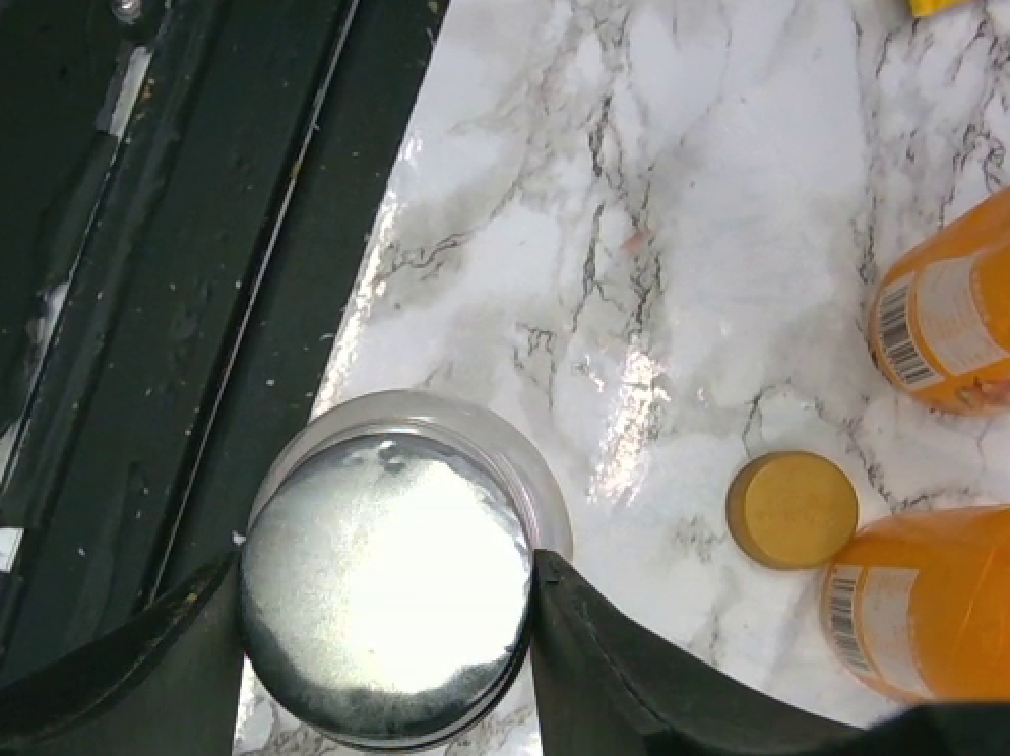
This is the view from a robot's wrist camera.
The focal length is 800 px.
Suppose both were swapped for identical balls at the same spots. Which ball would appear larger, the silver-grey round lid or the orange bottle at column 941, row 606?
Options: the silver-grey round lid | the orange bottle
the silver-grey round lid
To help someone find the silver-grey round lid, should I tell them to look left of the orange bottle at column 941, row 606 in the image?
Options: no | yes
yes
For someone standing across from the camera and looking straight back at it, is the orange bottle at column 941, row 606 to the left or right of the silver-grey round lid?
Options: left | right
left
